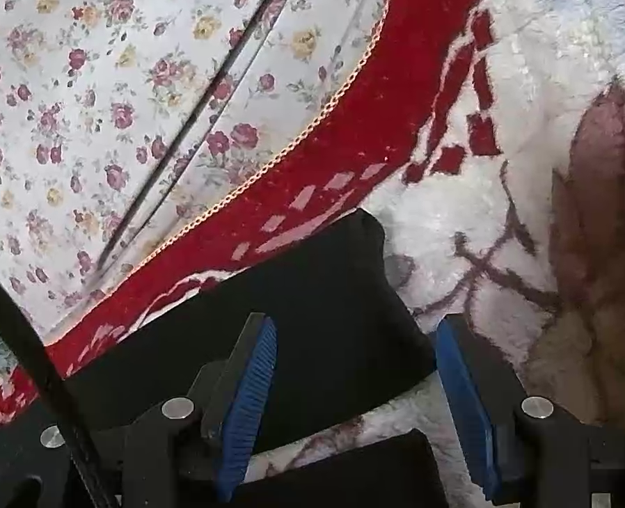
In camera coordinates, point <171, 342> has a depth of 24.2 cm.
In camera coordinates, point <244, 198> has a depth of 38.3 cm.
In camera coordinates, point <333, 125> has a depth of 34.0 cm.
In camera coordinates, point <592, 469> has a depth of 6.1 cm.
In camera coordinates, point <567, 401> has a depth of 12.8 cm.
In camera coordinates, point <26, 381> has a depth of 49.5 cm.
